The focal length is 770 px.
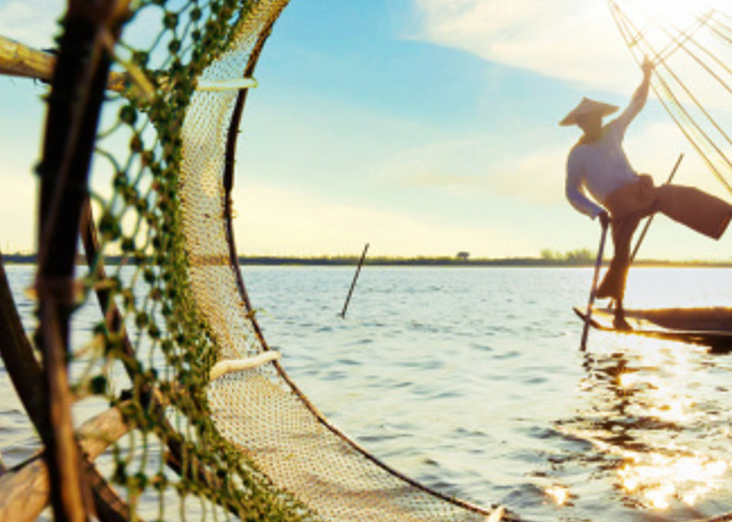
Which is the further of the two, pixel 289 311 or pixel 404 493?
pixel 289 311

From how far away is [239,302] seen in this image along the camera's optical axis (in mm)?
3880

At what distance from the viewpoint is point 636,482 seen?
6499 mm

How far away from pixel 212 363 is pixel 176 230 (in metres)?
0.48

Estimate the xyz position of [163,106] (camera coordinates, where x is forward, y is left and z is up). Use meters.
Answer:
(1.54, 0.39, 0.31)

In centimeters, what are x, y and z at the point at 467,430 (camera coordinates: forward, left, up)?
(856, -112, -178)

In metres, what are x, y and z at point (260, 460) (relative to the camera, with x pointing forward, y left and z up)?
(3.19, 0.39, -0.75)

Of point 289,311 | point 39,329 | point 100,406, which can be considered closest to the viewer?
point 39,329

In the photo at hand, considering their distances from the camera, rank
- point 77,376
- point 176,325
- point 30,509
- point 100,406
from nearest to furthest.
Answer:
point 77,376 → point 30,509 → point 176,325 → point 100,406

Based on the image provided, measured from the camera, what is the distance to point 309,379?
12388 millimetres

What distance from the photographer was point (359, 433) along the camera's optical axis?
8.56m

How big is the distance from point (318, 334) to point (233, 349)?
17.4m

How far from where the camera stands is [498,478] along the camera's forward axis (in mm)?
6739

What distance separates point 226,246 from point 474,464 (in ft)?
13.7

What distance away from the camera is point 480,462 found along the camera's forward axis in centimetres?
727

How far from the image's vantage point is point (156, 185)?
1.55 meters

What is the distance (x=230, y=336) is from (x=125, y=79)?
1648mm

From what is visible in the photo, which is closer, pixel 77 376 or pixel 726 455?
pixel 77 376

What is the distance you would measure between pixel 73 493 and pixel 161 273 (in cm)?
82

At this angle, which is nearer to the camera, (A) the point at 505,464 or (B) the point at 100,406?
(A) the point at 505,464

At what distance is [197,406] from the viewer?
179 cm

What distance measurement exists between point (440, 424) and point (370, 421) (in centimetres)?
81

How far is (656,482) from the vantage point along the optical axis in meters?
6.50
